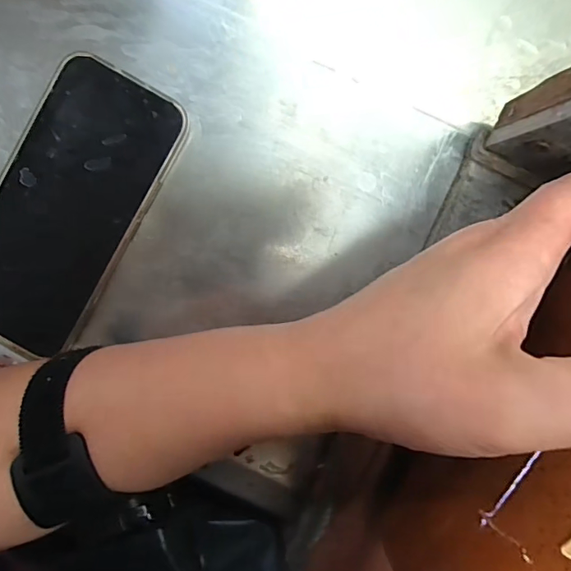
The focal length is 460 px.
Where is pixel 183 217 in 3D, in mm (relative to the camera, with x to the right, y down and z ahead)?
(-58, -38, 249)

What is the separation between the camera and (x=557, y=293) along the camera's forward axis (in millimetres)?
173

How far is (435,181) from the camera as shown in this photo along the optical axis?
0.864ft

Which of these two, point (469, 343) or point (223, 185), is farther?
point (223, 185)

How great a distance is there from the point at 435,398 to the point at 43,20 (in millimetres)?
264

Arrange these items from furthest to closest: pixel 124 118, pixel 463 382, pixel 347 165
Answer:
pixel 347 165 → pixel 124 118 → pixel 463 382

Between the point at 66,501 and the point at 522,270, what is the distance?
19.2cm

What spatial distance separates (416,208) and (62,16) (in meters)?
0.222

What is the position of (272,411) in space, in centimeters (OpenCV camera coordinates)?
(-0.6, 4.4, 16.8)

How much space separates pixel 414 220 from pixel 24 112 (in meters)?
0.225

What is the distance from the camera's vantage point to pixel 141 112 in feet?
0.753

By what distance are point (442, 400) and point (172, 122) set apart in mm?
181

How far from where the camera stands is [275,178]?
0.252m

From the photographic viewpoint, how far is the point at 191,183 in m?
0.248

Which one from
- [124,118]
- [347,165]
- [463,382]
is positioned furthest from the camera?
[347,165]

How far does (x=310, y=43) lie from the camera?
0.805ft

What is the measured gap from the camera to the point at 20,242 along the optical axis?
9.38 inches

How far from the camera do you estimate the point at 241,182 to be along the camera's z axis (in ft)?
0.821

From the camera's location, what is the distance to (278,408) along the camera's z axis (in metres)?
0.167

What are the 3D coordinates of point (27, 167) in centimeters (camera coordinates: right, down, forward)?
(-13.9, -6.4, 22.8)

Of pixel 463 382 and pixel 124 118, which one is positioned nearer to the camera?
pixel 463 382

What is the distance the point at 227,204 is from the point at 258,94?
6.3cm

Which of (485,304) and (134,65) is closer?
(485,304)
